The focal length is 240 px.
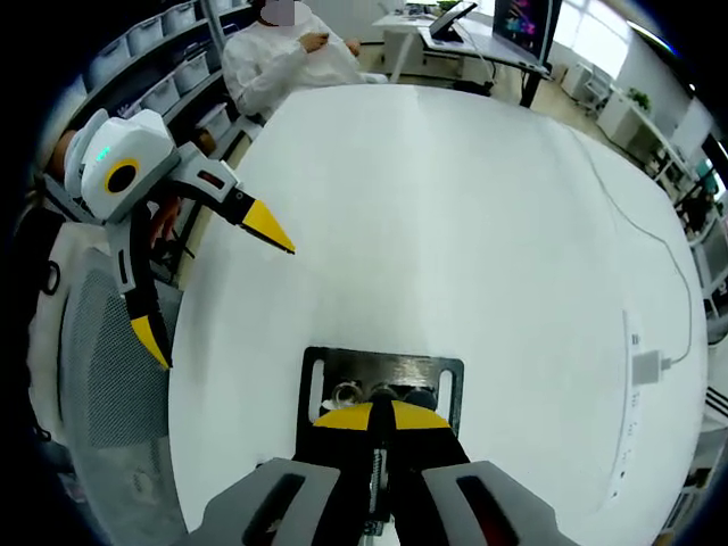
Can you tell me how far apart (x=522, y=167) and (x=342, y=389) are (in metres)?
0.357

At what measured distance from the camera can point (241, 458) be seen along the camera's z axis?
0.548 feet

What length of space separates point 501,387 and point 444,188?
22.0 cm

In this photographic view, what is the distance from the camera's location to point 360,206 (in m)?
0.251

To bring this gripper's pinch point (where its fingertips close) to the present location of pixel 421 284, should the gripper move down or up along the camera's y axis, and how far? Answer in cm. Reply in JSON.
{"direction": "up", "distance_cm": 6.6}

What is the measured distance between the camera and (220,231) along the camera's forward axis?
0.832 feet

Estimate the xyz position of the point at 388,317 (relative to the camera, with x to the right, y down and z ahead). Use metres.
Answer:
(0.011, 0.025, 0.210)

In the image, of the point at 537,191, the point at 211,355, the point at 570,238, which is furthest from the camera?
the point at 537,191

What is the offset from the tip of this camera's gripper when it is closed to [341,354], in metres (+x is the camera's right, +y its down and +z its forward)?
(-0.027, -0.018, 0.033)

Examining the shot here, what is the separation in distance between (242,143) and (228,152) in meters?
0.224

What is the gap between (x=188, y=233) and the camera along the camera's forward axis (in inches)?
43.63

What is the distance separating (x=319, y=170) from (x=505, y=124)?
13.19 inches

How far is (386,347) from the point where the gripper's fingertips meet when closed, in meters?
0.077

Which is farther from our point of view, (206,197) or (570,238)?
(570,238)

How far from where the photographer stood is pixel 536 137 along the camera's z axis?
30.0cm

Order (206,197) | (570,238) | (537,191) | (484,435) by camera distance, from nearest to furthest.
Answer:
(206,197), (484,435), (570,238), (537,191)

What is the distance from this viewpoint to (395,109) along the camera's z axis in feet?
1.051

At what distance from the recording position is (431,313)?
209 millimetres

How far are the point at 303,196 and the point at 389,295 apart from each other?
15.7 centimetres

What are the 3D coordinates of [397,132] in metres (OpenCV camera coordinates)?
(0.031, -0.227, 0.296)

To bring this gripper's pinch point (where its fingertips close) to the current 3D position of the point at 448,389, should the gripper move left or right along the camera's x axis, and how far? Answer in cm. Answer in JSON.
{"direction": "right", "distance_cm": 5.7}

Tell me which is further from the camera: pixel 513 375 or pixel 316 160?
pixel 316 160

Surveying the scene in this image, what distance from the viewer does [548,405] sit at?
6.79 inches

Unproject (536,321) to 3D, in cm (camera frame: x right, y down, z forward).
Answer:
(16.0, 3.2, 20.1)

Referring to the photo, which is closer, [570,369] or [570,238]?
[570,369]

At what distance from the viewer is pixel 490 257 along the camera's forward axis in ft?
0.738

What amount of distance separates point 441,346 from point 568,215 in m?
0.259
